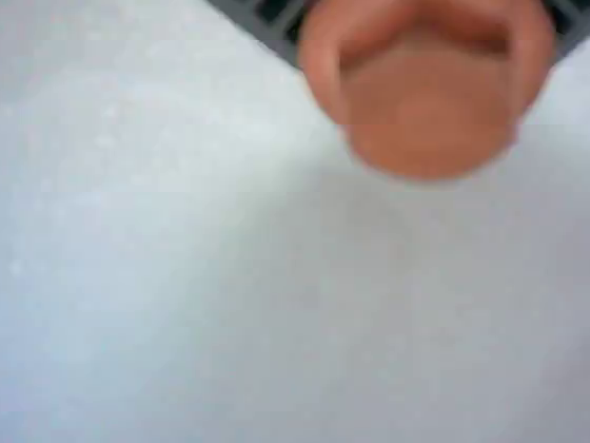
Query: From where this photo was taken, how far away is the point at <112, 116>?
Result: About 12.4 centimetres.
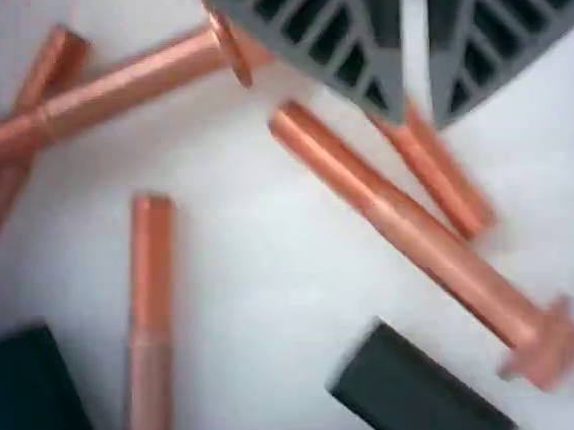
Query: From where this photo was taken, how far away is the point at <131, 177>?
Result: About 20.8 centimetres.
